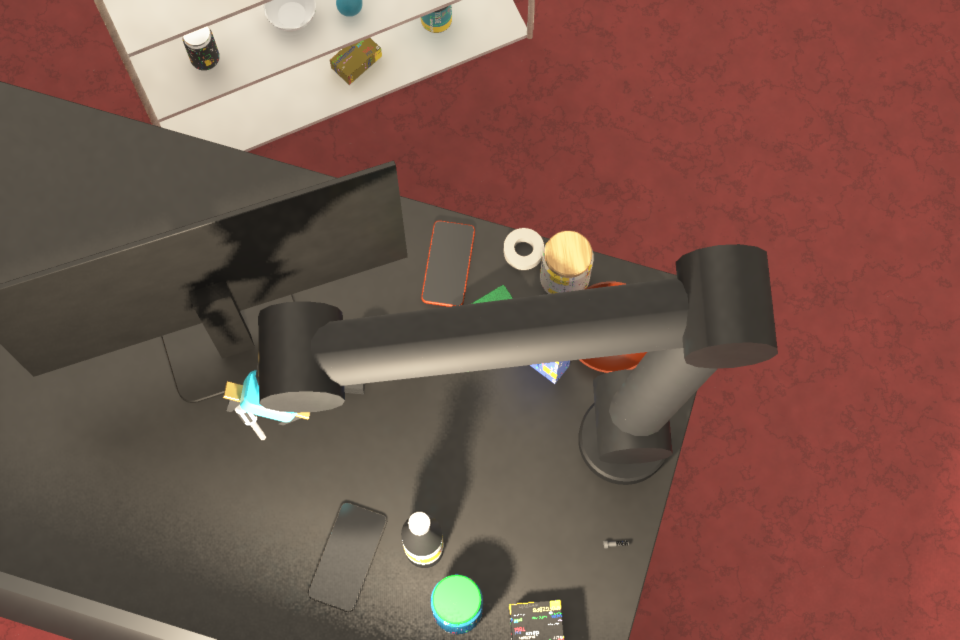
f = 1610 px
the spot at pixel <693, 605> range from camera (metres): 3.4
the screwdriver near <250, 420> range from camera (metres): 2.3
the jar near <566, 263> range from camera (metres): 2.5
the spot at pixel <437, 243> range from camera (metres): 2.6
